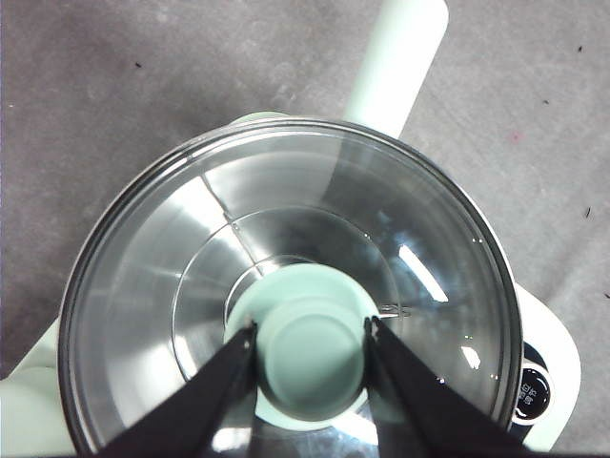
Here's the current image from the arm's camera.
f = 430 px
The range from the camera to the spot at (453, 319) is 17 cm.
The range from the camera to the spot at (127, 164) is 29 cm.
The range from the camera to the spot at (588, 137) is 33 cm.
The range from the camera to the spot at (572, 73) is 33 cm.
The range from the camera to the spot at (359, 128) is 16 cm.
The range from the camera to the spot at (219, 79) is 30 cm.
